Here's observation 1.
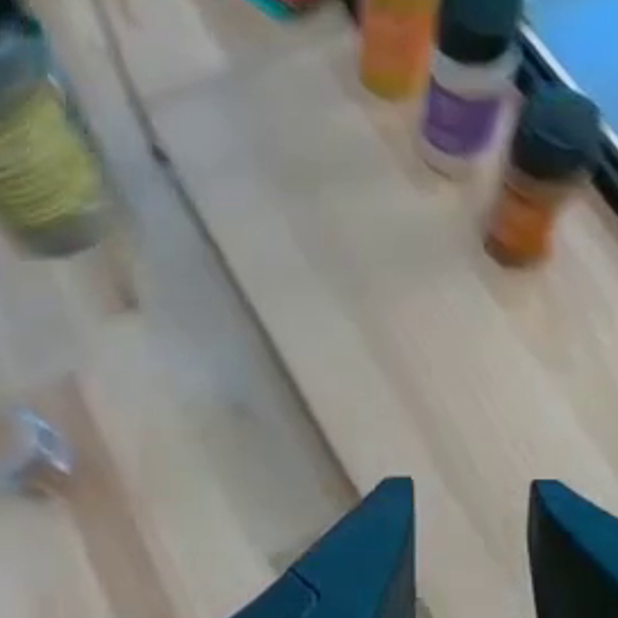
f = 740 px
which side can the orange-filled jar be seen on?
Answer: right
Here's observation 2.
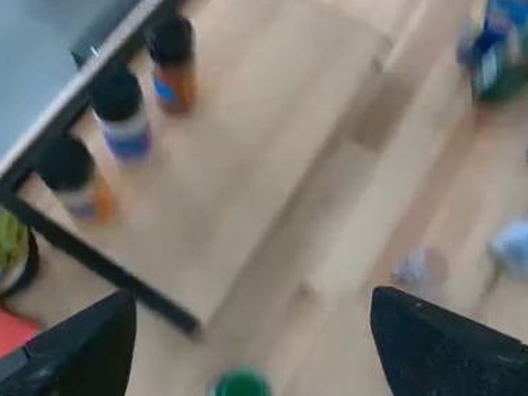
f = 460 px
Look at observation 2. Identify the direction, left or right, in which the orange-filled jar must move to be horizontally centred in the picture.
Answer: right
